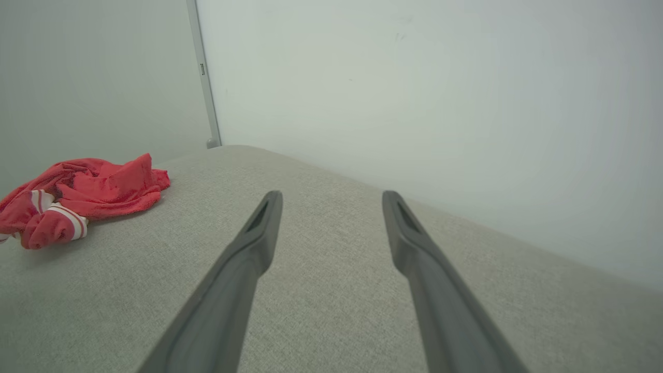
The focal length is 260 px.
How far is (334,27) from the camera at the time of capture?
0.568 meters

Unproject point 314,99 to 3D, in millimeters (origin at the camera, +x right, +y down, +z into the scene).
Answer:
(-41, -222, 669)

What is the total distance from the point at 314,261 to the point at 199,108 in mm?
883

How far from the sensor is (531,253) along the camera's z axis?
327 millimetres

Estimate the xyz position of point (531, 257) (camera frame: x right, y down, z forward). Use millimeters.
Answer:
(261, 97, 318)

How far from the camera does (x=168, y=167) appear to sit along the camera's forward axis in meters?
0.508

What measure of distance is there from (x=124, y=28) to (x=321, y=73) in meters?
0.588

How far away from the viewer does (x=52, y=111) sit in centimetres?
62.1

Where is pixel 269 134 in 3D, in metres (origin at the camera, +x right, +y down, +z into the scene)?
(-0.198, -0.159, 0.833)

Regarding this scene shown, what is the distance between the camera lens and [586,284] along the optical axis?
278 mm

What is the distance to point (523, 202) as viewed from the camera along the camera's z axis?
46.0 cm

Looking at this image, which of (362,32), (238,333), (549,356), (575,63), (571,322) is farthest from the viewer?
(362,32)

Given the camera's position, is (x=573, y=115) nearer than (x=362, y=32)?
Yes

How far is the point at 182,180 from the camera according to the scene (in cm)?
45.0

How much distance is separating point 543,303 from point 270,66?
0.769 metres

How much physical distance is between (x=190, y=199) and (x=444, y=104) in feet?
1.582

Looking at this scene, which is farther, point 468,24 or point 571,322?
point 468,24

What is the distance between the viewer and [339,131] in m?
0.655

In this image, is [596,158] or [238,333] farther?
[596,158]

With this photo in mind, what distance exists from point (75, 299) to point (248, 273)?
30.4 cm

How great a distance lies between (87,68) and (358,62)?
2.378 ft

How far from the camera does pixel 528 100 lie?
0.407m

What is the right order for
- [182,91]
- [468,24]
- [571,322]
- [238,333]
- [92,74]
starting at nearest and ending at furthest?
[238,333] → [571,322] → [468,24] → [92,74] → [182,91]
